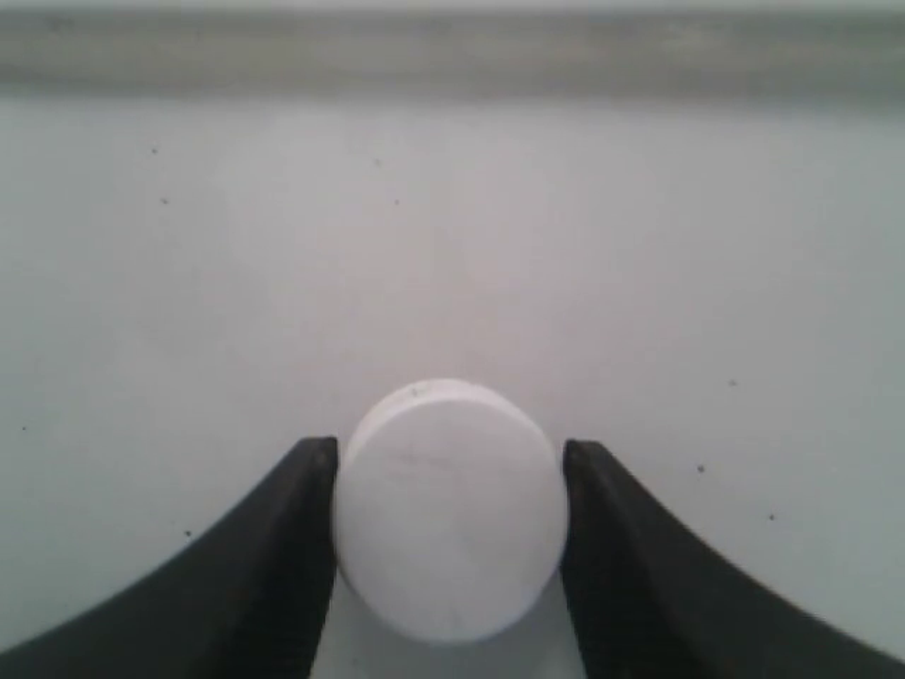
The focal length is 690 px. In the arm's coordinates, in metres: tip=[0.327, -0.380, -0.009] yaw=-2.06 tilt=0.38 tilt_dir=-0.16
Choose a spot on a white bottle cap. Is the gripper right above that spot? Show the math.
White bottle cap: pixel (450, 524)
Where the gripper would land: (471, 466)
Error right in the picture ≈ 0.002 m
Error up in the picture ≈ 0.001 m
Picture right, in the arm's axes = (cos(yaw), sin(yaw)) = (cos(-2.06), sin(-2.06)) = (-0.470, -0.883)
Picture up, in the arm's axes = (-sin(yaw), cos(yaw)) = (0.883, -0.470)
Move = error right × picture right + error up × picture up = 0.002 × (-0.470, -0.883) + 0.001 × (0.883, -0.470) = (0.000, -0.002) m
New position = tip + move = (0.327, -0.380) + (0.000, -0.002) = (0.327, -0.382) m
Distance to move = √(0.000² + (-0.002)²) = 0.002 m
Lined up (within 0.02 m)? 0.002 < 0.02, so yes
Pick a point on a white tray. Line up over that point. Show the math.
White tray: pixel (453, 212)
Where the gripper would land: (471, 466)
Error right in the picture ≈ -0.004 m
Error up in the picture ≈ 0.051 m
Picture right, in the arm's axes = (cos(yaw), sin(yaw)) = (cos(-2.06), sin(-2.06)) = (-0.470, -0.883)
Picture up, in the arm's axes = (-sin(yaw), cos(yaw)) = (0.883, -0.470)
Move = error right × picture right + error up × picture up = -0.004 × (-0.470, -0.883) + 0.051 × (0.883, -0.470) = (0.047, -0.020) m
New position = tip + move = (0.327, -0.380) + (0.047, -0.020) = (0.374, -0.400) m
Distance to move = √(0.047² + (-0.020)²) = 0.051 m
Lined up to begin with (within 0.02 m)? 0.051 ≥ 0.02, so no
